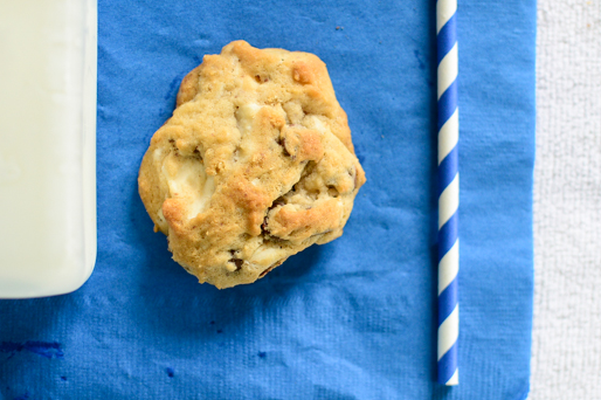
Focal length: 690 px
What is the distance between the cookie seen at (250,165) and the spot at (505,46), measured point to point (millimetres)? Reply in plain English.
I'd say 89 millimetres.
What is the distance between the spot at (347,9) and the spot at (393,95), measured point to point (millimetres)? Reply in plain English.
I'd say 29 millimetres.
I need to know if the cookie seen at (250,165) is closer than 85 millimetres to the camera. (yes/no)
No.
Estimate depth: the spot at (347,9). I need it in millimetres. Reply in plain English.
It's 208 millimetres away.
